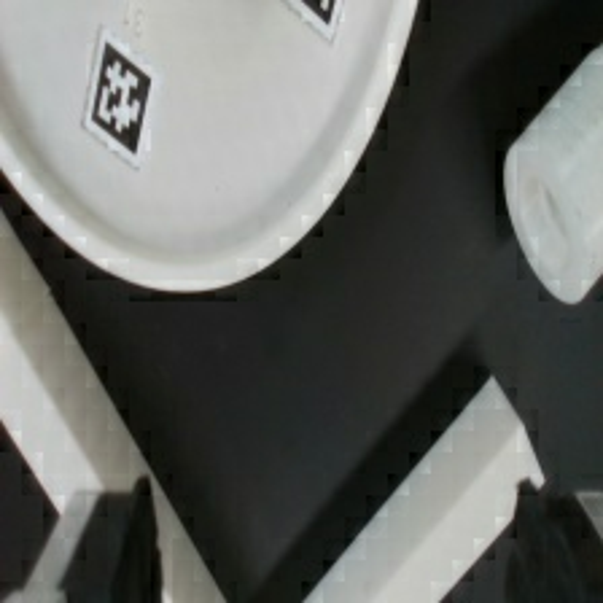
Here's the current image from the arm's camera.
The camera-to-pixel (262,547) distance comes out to 22.2 cm.
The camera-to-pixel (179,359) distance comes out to 20.3 cm.
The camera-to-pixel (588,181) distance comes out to 15.8 cm.
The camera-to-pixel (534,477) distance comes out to 18.9 cm.
